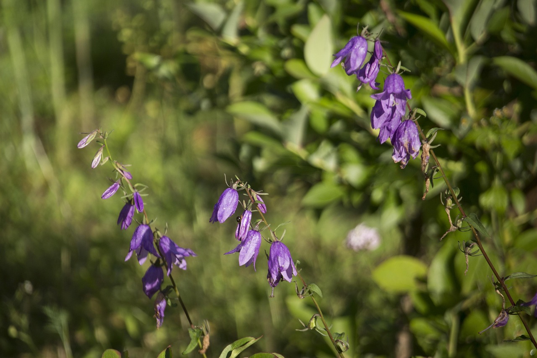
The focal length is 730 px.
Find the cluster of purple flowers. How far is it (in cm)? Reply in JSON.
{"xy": [143, 233], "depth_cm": 44.2}
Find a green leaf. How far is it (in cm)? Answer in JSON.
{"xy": [319, 47], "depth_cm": 53.7}
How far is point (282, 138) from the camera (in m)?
0.60
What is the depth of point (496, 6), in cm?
52.3
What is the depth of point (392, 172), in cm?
54.4
